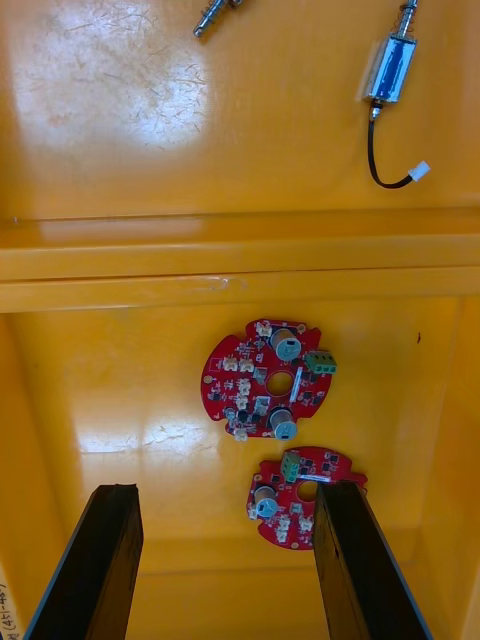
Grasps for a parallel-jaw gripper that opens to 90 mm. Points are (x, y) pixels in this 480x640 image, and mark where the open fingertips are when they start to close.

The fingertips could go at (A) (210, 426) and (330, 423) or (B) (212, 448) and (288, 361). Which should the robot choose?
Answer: A

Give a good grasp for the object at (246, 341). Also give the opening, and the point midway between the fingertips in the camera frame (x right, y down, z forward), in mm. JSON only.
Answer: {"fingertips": [[212, 328], [337, 366]], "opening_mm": 89, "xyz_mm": [31, 25, 262]}

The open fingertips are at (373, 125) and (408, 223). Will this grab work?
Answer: No

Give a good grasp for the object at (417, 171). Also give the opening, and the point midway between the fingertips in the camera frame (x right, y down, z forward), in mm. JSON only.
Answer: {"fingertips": [[358, 176], [419, 150]], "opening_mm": 34, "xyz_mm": [86, -80, 212]}

